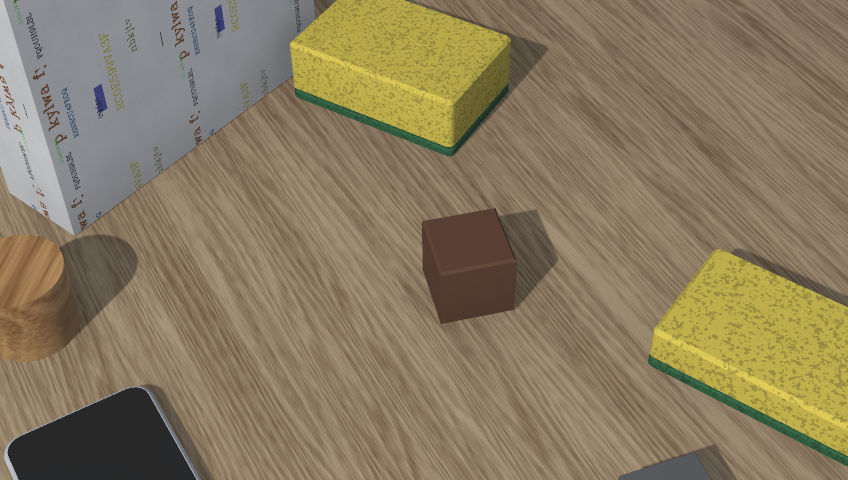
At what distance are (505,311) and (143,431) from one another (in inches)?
7.38

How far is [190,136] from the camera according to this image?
71.6cm

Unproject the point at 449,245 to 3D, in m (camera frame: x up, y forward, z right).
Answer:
(-0.003, 0.615, 0.013)

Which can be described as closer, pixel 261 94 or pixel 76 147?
pixel 76 147

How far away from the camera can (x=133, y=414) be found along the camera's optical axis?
1.915ft

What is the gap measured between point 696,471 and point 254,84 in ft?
1.156

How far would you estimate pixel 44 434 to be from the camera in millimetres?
576

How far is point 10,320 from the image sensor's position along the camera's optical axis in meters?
0.594

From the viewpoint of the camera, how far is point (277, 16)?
2.397ft

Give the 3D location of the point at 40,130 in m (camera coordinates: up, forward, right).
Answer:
(0.054, 0.623, -0.190)

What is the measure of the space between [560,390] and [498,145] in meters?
0.178

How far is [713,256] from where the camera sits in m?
0.625

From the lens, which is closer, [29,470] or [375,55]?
[29,470]

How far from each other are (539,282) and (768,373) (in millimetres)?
130

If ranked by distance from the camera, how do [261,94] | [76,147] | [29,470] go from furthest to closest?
[261,94], [76,147], [29,470]

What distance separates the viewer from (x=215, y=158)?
71.8 centimetres

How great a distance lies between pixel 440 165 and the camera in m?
0.712

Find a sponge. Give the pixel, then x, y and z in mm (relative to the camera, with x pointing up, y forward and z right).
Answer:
(402, 70), at (96, 707, -12)
